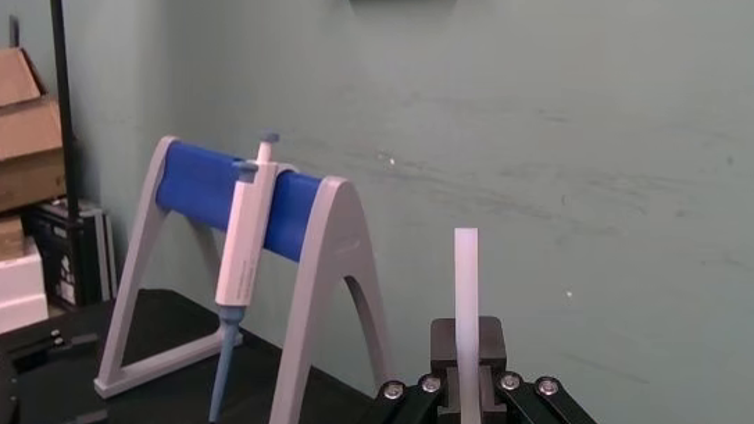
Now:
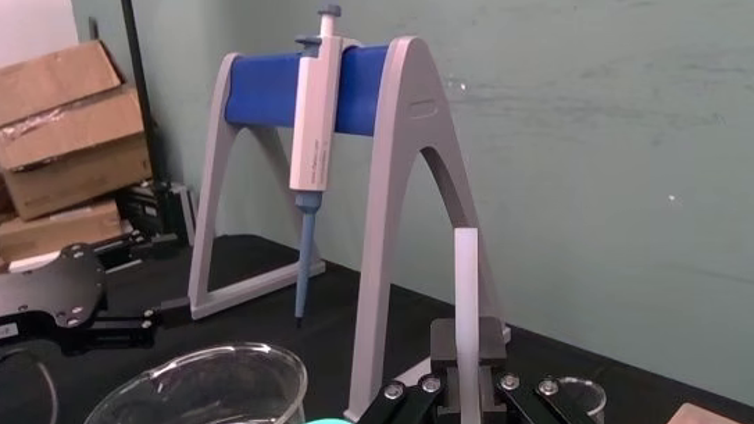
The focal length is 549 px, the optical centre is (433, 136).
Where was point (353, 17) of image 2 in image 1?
[292, 81]
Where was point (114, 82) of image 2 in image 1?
[33, 94]
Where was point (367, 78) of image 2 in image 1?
[297, 206]
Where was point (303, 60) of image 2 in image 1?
[239, 184]
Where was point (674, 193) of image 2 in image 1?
[570, 290]
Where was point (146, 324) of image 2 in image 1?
out of view
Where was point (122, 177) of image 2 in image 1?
[32, 193]
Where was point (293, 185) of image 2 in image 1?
[219, 300]
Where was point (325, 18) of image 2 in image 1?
[263, 144]
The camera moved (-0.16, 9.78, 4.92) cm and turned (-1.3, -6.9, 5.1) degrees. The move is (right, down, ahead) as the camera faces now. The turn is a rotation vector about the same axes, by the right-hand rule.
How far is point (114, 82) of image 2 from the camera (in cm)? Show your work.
Match in image 1: (33, 94)
Lens distortion: small
With the camera's turn undone = (33, 94) rotated by (1.3, 6.9, -5.1) degrees = (124, 115)
Disparity in y = 115 - 82 = 33 px
Pixels from centre = 115 - 136 = -21 px
Depth = (focal length × move down - pixels from centre × move ahead) / disparity = (549 × 9.78 - (-21) × 4.92) / 33 = (5369.22 - (-103.32)) / 33 = 5472.54 / 33 = 165.8 cm
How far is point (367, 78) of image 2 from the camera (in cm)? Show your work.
Match in image 1: (297, 206)
Lens distortion: small
With the camera's turn undone = (297, 206) rotated by (1.3, 6.9, -5.1) degrees = (372, 201)
Disparity in y = 201 - 78 = 123 px
Pixels from centre = 201 - 136 = 65 px
Depth = (focal length × move down - pixels from centre × move ahead) / disparity = (549 × 9.78 - 65 × 4.92) / 123 = (5369.22 - 319.8) / 123 = 5049.42 / 123 = 41.1 cm
